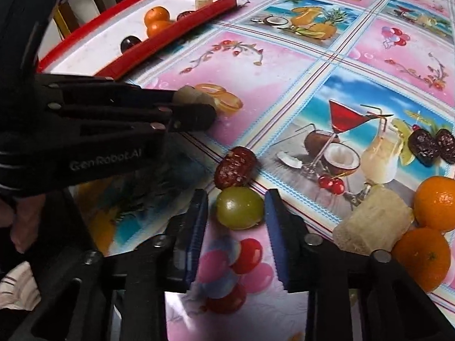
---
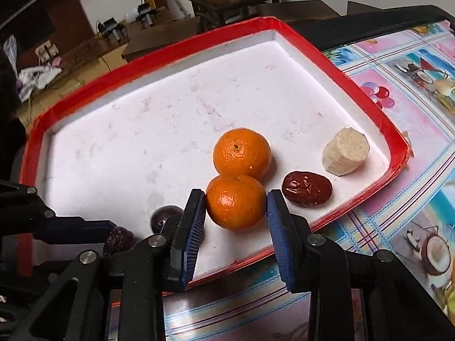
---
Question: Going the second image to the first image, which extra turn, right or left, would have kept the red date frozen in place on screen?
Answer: left

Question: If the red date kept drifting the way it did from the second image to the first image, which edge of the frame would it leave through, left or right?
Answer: left

